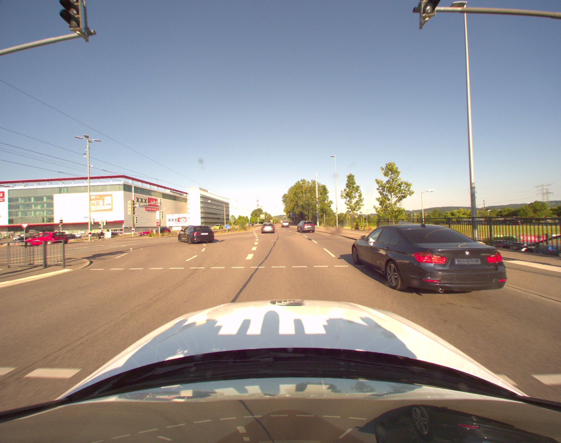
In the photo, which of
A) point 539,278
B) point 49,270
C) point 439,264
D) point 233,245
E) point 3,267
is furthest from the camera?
point 233,245

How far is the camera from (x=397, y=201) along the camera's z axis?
66.9 ft

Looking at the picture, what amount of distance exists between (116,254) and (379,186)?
21743 mm

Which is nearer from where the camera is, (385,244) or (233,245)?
(385,244)

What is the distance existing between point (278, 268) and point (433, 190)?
2343cm

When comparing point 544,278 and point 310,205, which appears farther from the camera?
point 310,205

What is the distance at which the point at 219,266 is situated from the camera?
7.56 meters

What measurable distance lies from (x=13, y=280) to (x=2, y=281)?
0.69ft

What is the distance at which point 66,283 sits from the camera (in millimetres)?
5785

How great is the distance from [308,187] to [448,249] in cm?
6113

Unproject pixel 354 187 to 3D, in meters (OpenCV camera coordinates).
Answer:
(10.32, -4.79, 31.06)

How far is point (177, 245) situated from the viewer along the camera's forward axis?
51.5 feet

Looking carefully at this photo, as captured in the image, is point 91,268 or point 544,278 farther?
point 91,268

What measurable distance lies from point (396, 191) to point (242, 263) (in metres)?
18.0

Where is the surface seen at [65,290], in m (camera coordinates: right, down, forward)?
(-5.40, 1.71, 5.16)

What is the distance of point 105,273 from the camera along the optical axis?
6.98 metres

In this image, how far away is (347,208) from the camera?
3196 cm

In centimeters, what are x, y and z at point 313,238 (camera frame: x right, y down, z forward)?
(261, 160, 1887)

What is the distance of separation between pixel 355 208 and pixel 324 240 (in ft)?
57.4

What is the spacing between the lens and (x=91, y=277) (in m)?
6.41

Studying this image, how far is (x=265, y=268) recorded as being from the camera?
7.06 m

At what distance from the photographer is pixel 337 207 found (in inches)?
1396

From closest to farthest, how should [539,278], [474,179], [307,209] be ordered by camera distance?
[539,278] < [474,179] < [307,209]
